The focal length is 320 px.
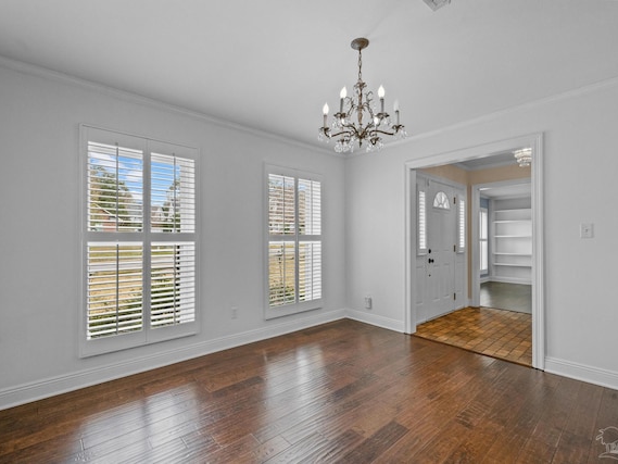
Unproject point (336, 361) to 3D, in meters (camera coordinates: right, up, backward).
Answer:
(0.29, -1.38, -3.41)

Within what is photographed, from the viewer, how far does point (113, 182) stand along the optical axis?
2.96 meters

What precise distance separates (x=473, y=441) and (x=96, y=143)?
378 centimetres

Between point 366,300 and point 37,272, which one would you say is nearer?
point 37,272

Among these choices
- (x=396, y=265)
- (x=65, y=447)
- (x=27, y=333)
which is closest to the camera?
(x=65, y=447)

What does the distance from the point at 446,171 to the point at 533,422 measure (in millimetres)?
4037

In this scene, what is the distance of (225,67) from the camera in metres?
2.64

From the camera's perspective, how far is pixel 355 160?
16.7 feet

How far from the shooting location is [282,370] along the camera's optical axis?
318 centimetres

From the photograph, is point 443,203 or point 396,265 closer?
point 396,265

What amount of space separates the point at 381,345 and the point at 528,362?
1.52 metres

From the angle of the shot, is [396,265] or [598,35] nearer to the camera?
[598,35]

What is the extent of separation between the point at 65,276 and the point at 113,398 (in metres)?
1.10

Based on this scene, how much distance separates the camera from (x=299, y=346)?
3873mm

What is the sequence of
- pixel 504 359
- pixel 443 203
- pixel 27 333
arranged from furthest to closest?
1. pixel 443 203
2. pixel 504 359
3. pixel 27 333

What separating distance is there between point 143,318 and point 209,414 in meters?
1.24

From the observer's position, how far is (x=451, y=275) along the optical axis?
5.58 meters

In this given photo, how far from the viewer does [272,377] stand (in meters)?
3.01

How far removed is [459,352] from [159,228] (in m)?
3.57

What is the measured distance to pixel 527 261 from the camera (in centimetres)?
895

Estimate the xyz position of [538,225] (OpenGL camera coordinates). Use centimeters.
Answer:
(230, 6, -319)

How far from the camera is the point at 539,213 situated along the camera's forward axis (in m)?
3.18

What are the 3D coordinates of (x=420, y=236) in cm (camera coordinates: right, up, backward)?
(168, -7, -478)
